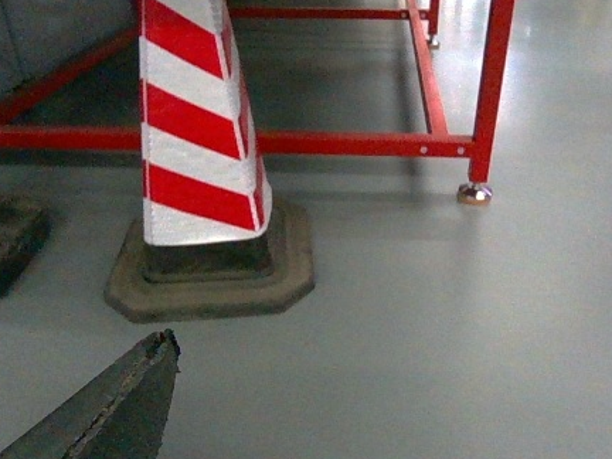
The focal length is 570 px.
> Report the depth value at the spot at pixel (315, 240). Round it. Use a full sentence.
The spot at pixel (315, 240) is at a depth of 1.17 metres.
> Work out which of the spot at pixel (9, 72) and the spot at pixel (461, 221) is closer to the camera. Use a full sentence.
Of the spot at pixel (9, 72) and the spot at pixel (461, 221), the shallower in depth is the spot at pixel (461, 221).
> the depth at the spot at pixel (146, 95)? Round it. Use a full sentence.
Relative to the camera, the spot at pixel (146, 95) sits at a depth of 0.87 metres.
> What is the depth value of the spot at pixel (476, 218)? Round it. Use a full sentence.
The distance between the lens and the spot at pixel (476, 218) is 1.22 metres.
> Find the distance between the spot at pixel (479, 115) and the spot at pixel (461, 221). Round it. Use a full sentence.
distance from the spot at pixel (479, 115) to the spot at pixel (461, 221) is roughly 0.23 metres
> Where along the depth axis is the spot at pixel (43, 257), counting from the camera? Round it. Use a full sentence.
The distance from the camera to the spot at pixel (43, 257) is 1.16 metres.
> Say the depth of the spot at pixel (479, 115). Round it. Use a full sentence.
In this image, the depth of the spot at pixel (479, 115) is roughly 1.18 metres.
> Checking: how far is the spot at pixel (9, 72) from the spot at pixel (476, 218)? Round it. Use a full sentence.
Taking depth into account, the spot at pixel (9, 72) and the spot at pixel (476, 218) are 1.43 metres apart.
